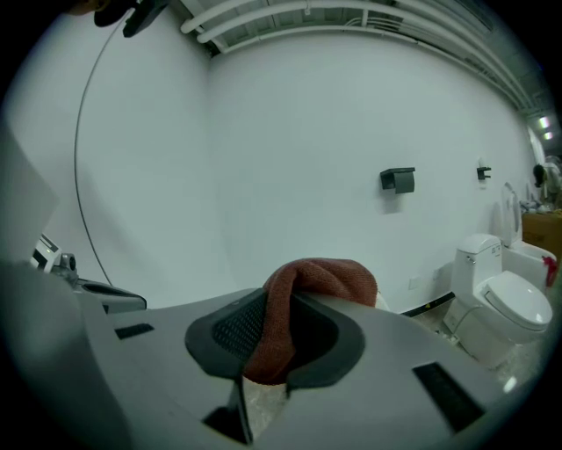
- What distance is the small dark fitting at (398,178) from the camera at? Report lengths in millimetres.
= 530
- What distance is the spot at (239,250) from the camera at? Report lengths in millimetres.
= 858
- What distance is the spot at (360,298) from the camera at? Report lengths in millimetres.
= 95
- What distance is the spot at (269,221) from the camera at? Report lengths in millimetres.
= 791
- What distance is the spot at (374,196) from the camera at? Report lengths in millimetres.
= 651
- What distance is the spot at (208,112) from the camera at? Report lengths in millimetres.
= 754
